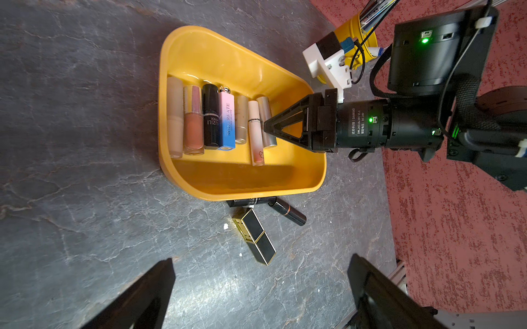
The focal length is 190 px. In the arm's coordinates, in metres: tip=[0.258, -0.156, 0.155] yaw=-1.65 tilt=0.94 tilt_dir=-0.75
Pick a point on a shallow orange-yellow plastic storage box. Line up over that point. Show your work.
Shallow orange-yellow plastic storage box: pixel (202, 57)
Where the gripper would land: (175, 235)
Offset right in the picture ≈ 0.000 m
Offset up in the picture ≈ 0.188 m
Picture right, in the arm's axes = (cos(yaw), sin(yaw)) = (cos(-1.65), sin(-1.65)) = (-0.079, -0.997)
Picture up, in the arm's axes = (-sin(yaw), cos(yaw)) = (0.997, -0.079)
Move = offset right × picture right + offset up × picture up = 0.000 × (-0.079, -0.997) + 0.188 × (0.997, -0.079) = (0.187, -0.015) m
Target = tip + move = (0.258, -0.156) + (0.187, -0.015) = (0.445, -0.171) m
Length of the move = √(0.187² + (-0.015)²) = 0.188 m
Lined up to begin with (within 0.02 m)? 0.188 ≥ 0.02, so no
